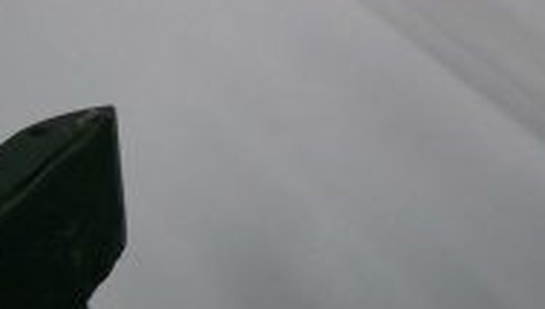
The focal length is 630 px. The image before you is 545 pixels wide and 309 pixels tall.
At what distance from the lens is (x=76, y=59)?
0.646ft

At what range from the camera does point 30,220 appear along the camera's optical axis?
0.072m

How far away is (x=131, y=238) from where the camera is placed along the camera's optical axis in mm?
162

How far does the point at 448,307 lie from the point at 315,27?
90mm

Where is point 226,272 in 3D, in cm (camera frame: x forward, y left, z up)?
(15.4, 1.0, -2.7)

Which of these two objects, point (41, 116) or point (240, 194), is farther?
point (41, 116)

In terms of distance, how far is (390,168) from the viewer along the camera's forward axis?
0.158 metres

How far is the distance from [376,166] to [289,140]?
0.080 ft

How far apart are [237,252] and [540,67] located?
9.5 cm

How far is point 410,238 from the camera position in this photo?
0.488 feet

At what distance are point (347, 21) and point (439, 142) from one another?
0.050 metres

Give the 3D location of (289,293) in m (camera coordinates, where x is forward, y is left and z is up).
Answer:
(0.148, -0.005, -0.031)

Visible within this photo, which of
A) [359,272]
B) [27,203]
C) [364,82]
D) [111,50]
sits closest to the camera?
[27,203]

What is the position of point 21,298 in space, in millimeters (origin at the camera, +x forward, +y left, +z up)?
(72, 26, -15)

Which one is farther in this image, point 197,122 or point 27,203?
point 197,122

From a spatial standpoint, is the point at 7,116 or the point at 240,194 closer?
the point at 240,194

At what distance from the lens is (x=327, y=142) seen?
16.6 centimetres

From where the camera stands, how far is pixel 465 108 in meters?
0.163

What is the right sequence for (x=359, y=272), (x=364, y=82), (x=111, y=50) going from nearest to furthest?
(x=359, y=272)
(x=364, y=82)
(x=111, y=50)

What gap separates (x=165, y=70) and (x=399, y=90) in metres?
0.069

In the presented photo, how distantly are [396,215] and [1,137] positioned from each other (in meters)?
0.112

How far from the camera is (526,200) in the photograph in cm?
14.7

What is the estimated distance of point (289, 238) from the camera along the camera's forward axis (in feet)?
0.508
